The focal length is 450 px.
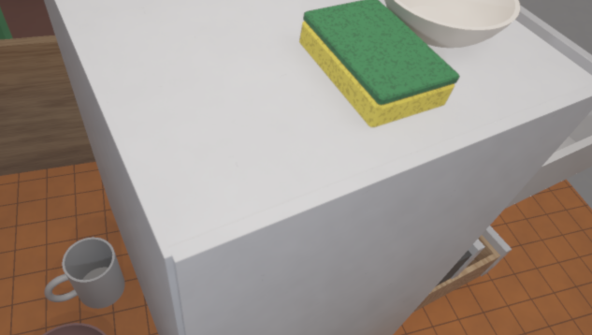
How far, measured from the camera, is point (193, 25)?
1.028 ft

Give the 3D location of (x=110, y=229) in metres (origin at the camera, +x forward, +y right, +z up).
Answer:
(0.755, -0.318, -0.107)

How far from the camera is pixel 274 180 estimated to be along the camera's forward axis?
0.236 metres

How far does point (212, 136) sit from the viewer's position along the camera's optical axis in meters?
0.250

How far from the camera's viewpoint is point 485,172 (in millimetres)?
328

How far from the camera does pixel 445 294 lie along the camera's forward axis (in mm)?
756

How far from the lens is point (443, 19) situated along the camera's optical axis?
352 millimetres

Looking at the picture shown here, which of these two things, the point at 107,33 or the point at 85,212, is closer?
the point at 107,33

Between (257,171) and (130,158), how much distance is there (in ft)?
0.220

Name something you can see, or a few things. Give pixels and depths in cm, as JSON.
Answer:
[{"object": "sponge", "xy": [376, 61], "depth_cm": 27.2}, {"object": "mug", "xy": [88, 267], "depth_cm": 68.7}]

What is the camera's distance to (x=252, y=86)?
0.281 metres

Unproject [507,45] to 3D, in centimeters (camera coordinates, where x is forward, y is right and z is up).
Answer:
(34.8, 15.5, 9.0)

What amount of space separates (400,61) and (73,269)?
582 mm

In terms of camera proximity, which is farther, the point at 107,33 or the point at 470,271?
the point at 470,271

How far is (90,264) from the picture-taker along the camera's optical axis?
2.248 ft

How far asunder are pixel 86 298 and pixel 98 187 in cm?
23.4

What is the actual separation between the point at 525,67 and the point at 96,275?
647mm

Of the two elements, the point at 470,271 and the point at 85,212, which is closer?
the point at 470,271
